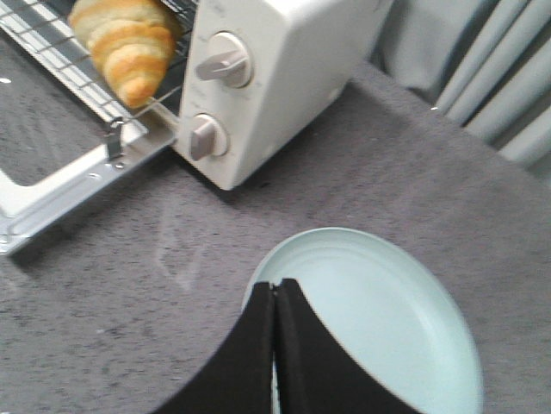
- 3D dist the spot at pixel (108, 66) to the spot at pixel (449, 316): 34.9 centimetres.
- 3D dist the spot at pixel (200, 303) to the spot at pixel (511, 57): 46.5 centimetres.
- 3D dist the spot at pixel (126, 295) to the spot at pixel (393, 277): 23.7 centimetres.
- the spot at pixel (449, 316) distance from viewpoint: 37.6 centimetres.
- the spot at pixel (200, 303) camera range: 33.6 centimetres.
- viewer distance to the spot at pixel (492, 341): 40.2 centimetres.
